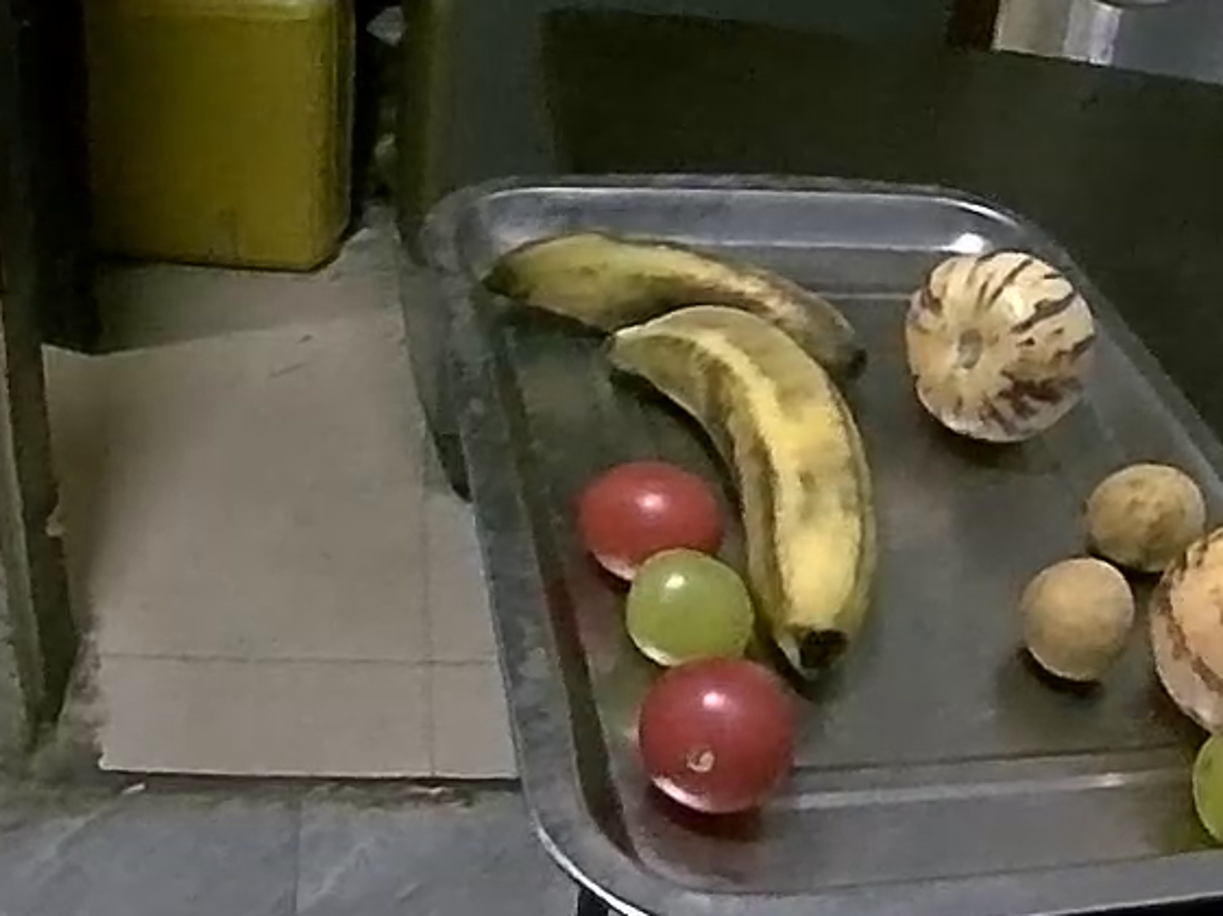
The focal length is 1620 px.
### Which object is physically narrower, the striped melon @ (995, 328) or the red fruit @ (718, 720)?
The red fruit.

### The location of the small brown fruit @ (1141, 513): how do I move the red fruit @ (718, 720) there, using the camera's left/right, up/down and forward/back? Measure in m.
Right 0.114 meters, up 0.041 meters, forward 0.077 meters.

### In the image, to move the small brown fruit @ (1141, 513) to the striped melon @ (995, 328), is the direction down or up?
Up.

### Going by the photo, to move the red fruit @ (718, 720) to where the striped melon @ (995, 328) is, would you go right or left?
Right.

